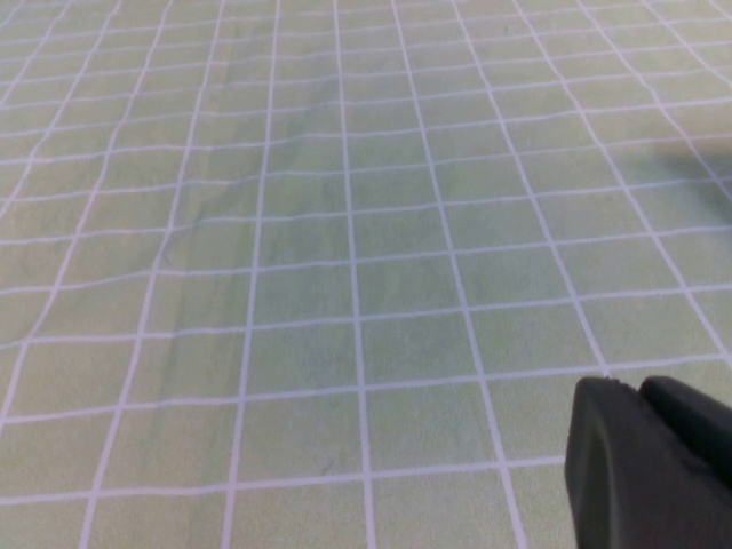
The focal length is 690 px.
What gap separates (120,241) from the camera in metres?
0.40

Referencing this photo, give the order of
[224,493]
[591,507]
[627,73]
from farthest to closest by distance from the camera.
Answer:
1. [627,73]
2. [224,493]
3. [591,507]

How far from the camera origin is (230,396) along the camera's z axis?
31.0 cm

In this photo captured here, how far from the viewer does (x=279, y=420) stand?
0.30 meters

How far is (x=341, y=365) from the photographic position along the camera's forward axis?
0.32 meters

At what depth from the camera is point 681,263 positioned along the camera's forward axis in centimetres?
35.5

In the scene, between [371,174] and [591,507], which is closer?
[591,507]

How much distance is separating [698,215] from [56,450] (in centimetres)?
34.3

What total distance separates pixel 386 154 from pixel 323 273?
0.402 feet

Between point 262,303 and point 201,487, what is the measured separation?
10.6 centimetres

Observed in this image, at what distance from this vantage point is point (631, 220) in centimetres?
38.5

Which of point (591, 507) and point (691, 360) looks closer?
point (591, 507)

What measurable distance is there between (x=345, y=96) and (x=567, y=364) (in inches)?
11.54

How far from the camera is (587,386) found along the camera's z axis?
0.11 m

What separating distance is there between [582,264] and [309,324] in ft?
0.47

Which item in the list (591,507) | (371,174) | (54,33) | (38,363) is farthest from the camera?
(54,33)

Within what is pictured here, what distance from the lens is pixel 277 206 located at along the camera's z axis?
41.6cm

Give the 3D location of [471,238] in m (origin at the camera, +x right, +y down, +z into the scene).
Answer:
(0.061, -0.025, 0.382)

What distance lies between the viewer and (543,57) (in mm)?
549

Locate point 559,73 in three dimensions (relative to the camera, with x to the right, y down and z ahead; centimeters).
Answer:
(15.0, -15.9, 52.6)

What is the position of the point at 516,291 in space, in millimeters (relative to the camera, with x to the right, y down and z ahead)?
(78, 4, 348)

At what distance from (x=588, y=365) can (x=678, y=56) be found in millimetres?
341

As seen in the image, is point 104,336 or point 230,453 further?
point 104,336
